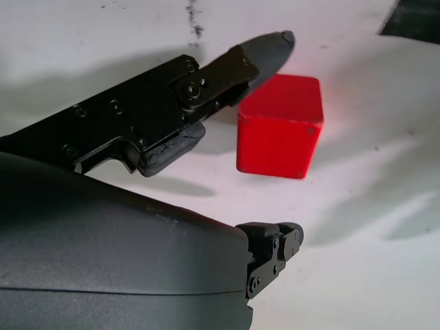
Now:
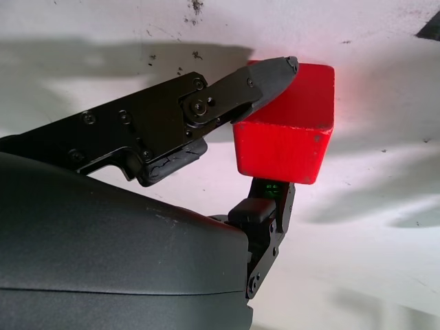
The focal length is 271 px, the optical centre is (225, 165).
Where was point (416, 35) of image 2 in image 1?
[379, 35]
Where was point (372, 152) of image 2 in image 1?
[366, 152]
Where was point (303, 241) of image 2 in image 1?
[315, 267]
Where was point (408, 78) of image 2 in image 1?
[381, 74]
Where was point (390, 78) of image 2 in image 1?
[366, 76]
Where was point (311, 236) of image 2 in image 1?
[322, 260]
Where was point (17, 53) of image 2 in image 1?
[44, 91]
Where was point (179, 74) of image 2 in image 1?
hidden
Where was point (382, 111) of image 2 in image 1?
[366, 108]
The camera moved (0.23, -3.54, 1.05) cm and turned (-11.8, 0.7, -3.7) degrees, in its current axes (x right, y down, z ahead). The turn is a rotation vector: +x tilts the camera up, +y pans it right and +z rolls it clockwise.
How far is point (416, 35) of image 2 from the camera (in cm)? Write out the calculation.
Match in image 1: (379, 35)
Lens distortion: small
Corrected for the turn = (379, 35) rotated by (11.8, -0.7, 3.7) degrees = (405, -29)
Shift in y = -29 − 35 = -64 px
Pixels from centre = -29 − 165 = -194 px
Depth = (focal length × move down − pixels from centre × move ahead) / shift = (271 × (-3.54) − (-194) × 1.05) / (-64) = (-959.34 − (-203.7)) / (-64) = -755.64 / (-64) = 11.8 cm
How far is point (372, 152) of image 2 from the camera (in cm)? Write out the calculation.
Match in image 1: (366, 152)
Lens distortion: small
Corrected for the turn = (366, 152) rotated by (11.8, -0.7, 3.7) degrees = (368, 104)
Shift in y = 104 − 152 = -48 px
Pixels from centre = 104 − 165 = -61 px
Depth = (focal length × move down − pixels from centre × move ahead) / shift = (271 × (-3.54) − (-61) × 1.05) / (-48) = (-959.34 − (-64.05)) / (-48) = -895.29 / (-48) = 18.7 cm
